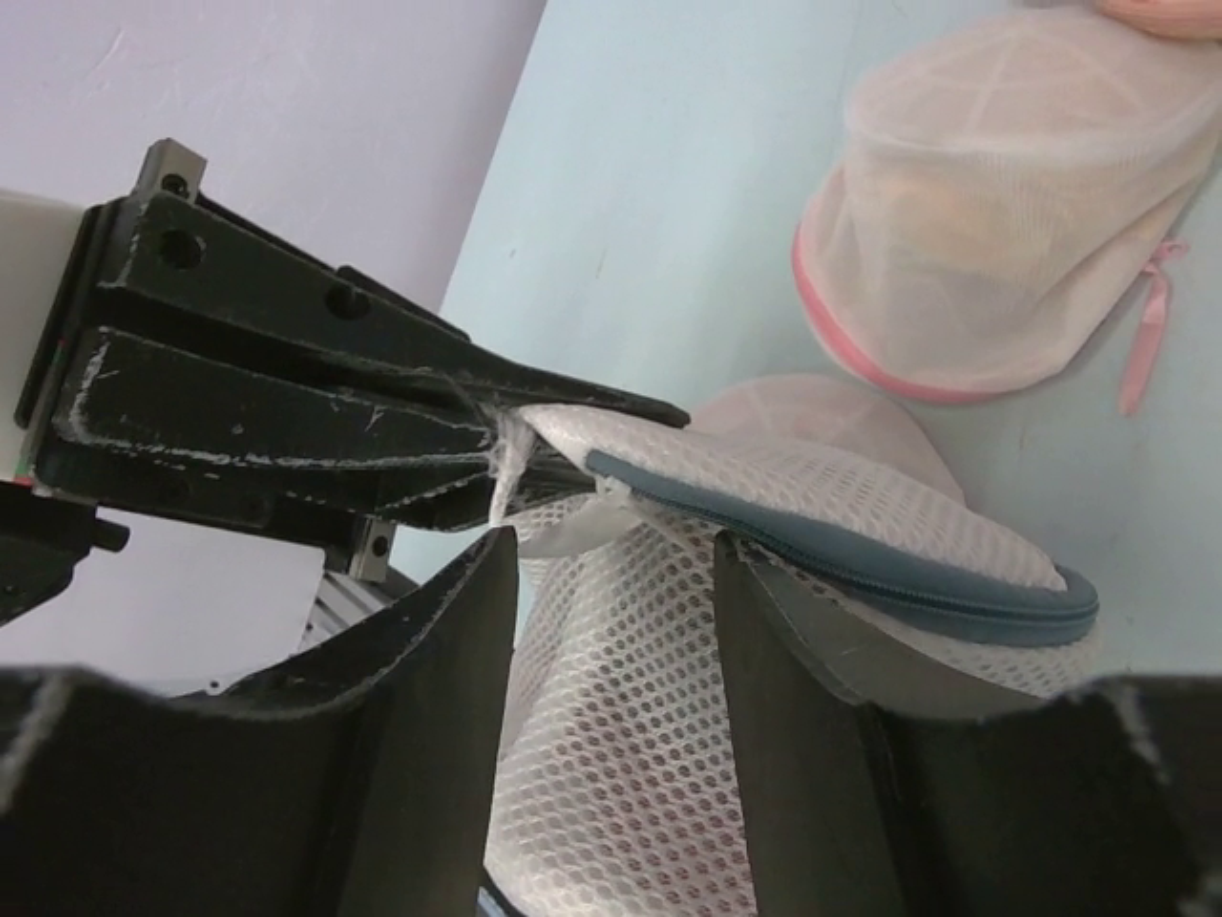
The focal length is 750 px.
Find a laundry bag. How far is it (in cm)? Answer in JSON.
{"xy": [1024, 161], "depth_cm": 29.9}
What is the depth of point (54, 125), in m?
0.596
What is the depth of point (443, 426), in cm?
16.3
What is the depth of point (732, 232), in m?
0.519
